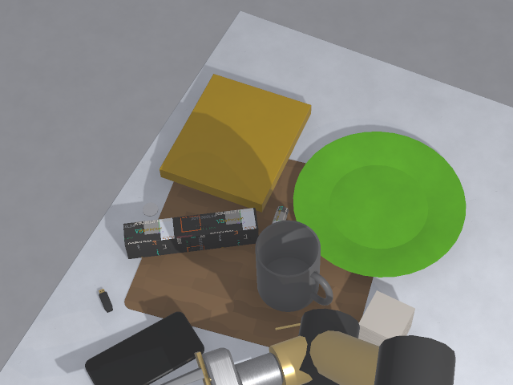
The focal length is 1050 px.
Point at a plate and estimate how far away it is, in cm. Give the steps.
Position in the image: (380, 204)
Edge pixels: (293, 204), (465, 204)
Apparent span = 465 - 293 = 172 px
Physical span: about 26.1 cm
Depth = focal length * physical span / apparent span = 1050 * 26.1 / 172 = 159.3 cm
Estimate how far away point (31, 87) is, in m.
2.61
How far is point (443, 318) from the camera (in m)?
1.52
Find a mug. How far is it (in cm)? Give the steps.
Position in the image: (289, 258)
Edge pixels: (277, 221), (299, 308)
Apparent span = sqrt((299 - 277)^2 + (308 - 221)^2) = 90 px
Physical span: about 13.3 cm
Depth = focal length * physical span / apparent span = 1050 * 13.3 / 90 = 155.2 cm
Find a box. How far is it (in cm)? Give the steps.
Position in the image: (191, 233)
Edge pixels: (124, 241), (258, 225)
Apparent span = sqrt((258 - 124)^2 + (241 - 225)^2) = 135 px
Physical span: about 19.8 cm
Depth = focal length * physical span / apparent span = 1050 * 19.8 / 135 = 154.0 cm
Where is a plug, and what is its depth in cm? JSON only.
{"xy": [105, 301], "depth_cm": 154.3}
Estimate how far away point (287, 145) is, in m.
1.66
